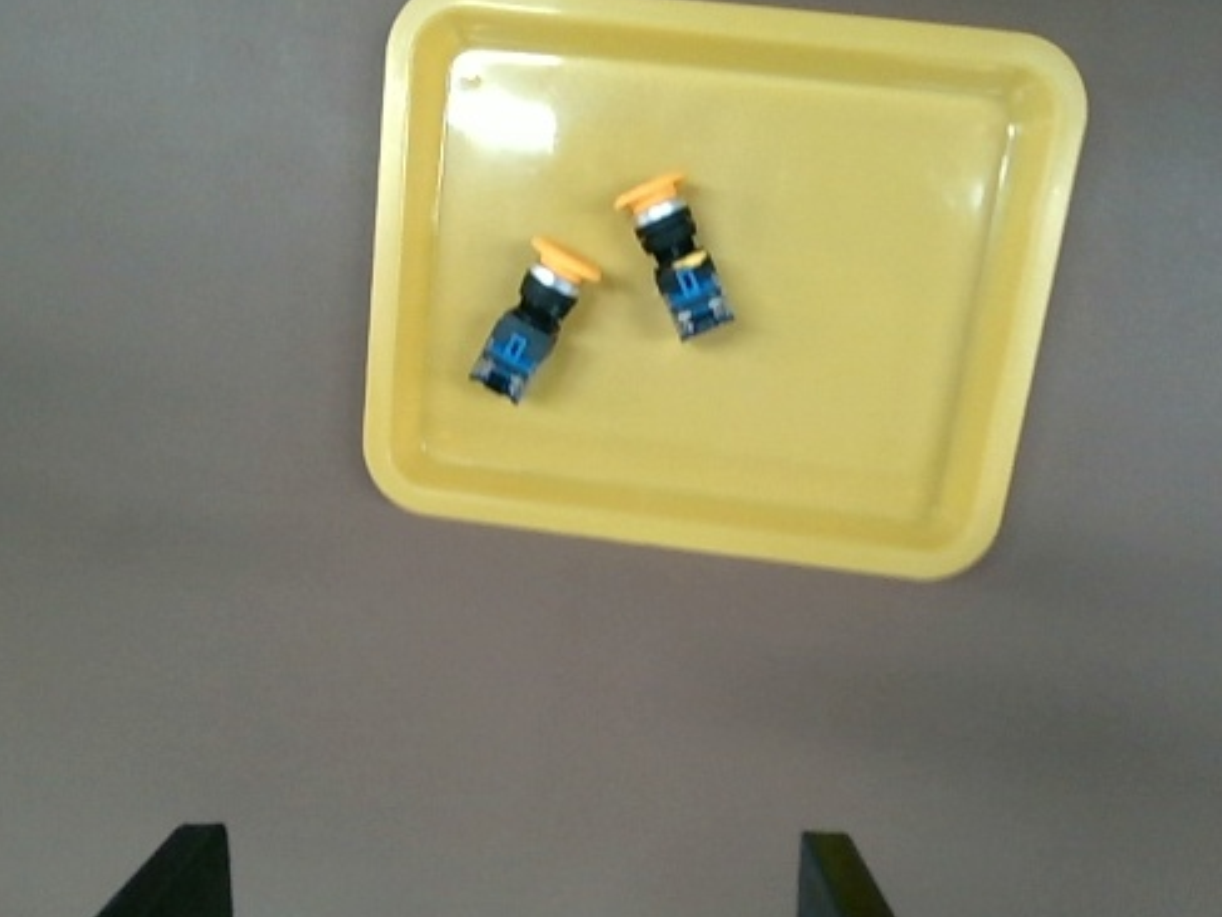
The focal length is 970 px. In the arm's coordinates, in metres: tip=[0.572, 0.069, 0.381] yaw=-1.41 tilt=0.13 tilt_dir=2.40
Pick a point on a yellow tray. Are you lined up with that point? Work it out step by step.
Yellow tray: at (877, 164)
Going straight down, the gripper lands at: (631, 472)
Error right in the picture: about 0.126 m
Error up in the picture: about 0.159 m
Picture right, in the arm's axes = (cos(yaw), sin(yaw)) = (cos(-1.41), sin(-1.41)) = (0.160, -0.987)
Picture up, in the arm's axes = (-sin(yaw), cos(yaw)) = (0.987, 0.160)
Move = error right * picture right + error up * picture up = 0.126 * (0.160, -0.987) + 0.159 * (0.987, 0.160) = (0.177, -0.099) m
New position = tip + move = (0.572, 0.069) + (0.177, -0.099) = (0.749, -0.030) m
Distance to move = sqrt(0.177^2 + (-0.099)^2) = 0.203 m
Lined up (within 0.02 m)? 0.203 >= 0.02, so no
